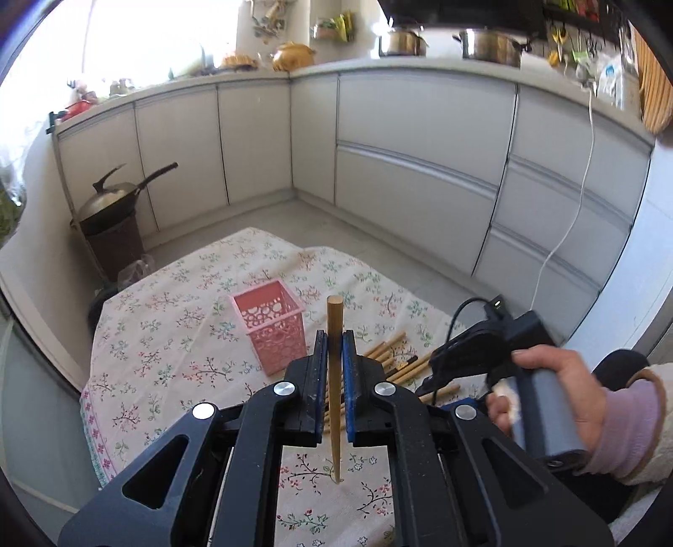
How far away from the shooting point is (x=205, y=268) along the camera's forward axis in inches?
20.24

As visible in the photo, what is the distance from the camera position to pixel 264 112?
109.8cm

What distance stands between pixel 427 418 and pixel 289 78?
148.1cm

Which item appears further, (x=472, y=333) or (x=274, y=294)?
(x=274, y=294)

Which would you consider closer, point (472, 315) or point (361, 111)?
point (472, 315)

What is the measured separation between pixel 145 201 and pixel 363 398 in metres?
1.287

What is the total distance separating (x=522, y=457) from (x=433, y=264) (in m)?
0.986

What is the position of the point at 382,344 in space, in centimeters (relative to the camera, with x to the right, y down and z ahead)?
(7.1, 10.5, 38.2)

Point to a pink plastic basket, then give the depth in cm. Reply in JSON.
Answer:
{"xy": [271, 326], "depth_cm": 29.0}

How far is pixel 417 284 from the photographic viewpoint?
0.918 meters

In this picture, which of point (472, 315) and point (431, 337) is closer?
point (431, 337)

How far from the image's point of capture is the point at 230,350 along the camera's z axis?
0.367 m

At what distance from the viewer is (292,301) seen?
323mm

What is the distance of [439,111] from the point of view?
64.5 centimetres

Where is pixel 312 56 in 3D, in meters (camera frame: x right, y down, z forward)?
(-0.127, -1.151, 1.002)

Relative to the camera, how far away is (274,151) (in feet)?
4.162

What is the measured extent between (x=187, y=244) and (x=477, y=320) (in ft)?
4.187

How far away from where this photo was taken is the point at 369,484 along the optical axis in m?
0.219
